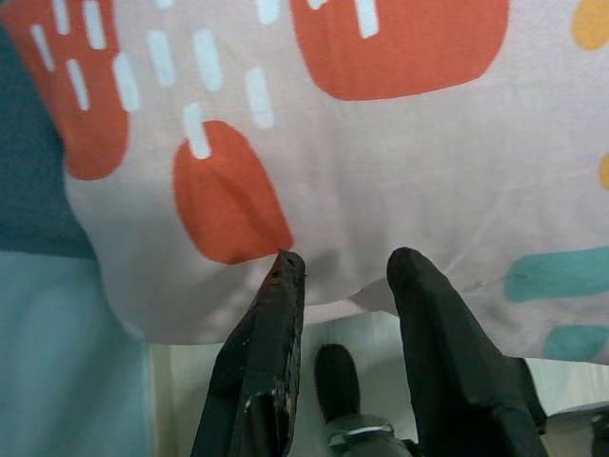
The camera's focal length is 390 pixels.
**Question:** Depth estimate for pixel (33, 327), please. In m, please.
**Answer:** Approx. 0.350 metres

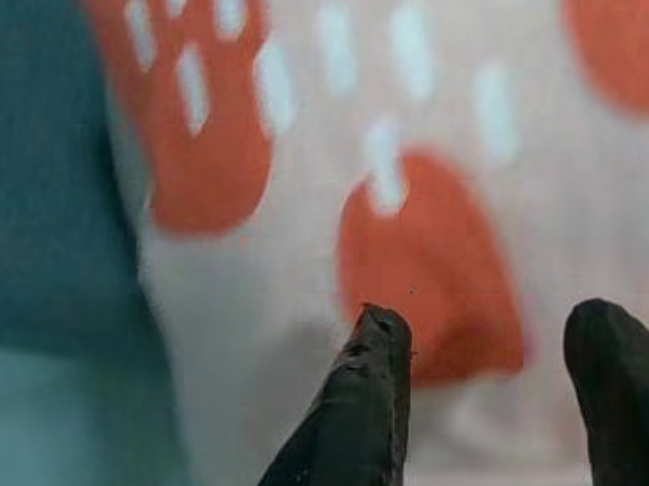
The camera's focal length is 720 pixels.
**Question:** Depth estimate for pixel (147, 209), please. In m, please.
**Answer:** Approx. 0.178 metres

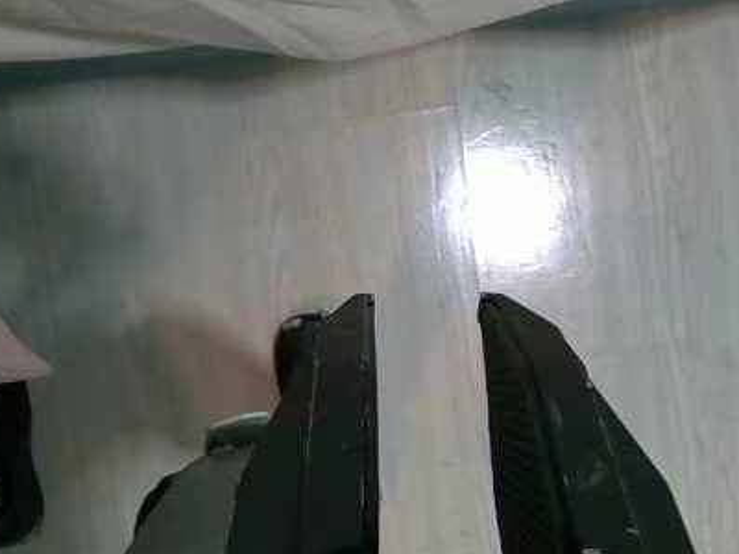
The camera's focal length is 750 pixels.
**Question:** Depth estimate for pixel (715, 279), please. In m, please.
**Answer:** Approx. 0.620 metres

